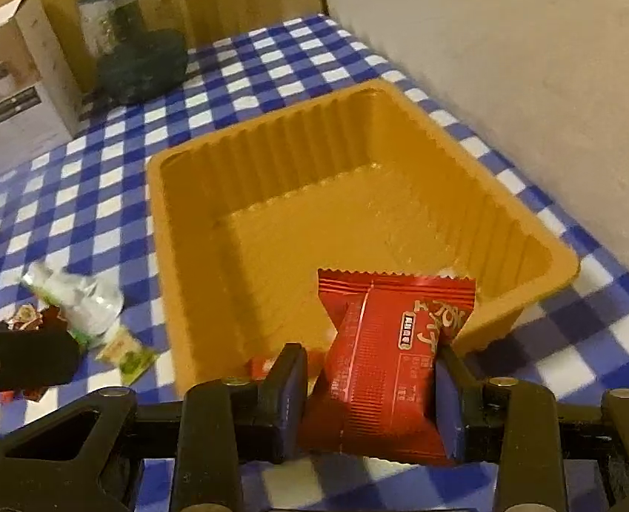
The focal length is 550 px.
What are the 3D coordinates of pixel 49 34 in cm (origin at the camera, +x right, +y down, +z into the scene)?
(-36.5, -28.9, 64.3)

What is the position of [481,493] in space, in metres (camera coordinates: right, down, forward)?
(0.081, 0.120, 0.250)

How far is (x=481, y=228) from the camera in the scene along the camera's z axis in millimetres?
334

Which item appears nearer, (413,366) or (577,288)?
(413,366)

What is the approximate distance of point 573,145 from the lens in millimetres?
340

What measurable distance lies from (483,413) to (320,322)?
0.876 ft

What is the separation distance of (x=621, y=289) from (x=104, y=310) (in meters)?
0.365

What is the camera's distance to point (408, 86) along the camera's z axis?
555mm

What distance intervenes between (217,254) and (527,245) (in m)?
0.232

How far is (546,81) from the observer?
0.342 meters

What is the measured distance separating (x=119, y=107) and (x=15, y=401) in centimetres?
44.6

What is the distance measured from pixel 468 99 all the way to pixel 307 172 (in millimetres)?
160

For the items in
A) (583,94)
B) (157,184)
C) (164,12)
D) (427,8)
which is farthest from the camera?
(164,12)

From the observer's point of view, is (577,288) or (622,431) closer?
(622,431)

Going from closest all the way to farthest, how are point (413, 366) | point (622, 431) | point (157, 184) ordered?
1. point (622, 431)
2. point (413, 366)
3. point (157, 184)

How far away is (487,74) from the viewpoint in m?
0.418

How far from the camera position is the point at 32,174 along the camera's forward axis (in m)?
0.613

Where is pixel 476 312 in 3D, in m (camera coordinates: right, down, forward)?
(0.076, 0.027, 0.253)

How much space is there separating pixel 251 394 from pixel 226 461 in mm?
28

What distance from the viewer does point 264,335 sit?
0.359 m

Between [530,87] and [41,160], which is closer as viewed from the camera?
[530,87]

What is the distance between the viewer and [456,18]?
0.430 meters

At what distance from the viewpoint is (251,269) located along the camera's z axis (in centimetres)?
40.7
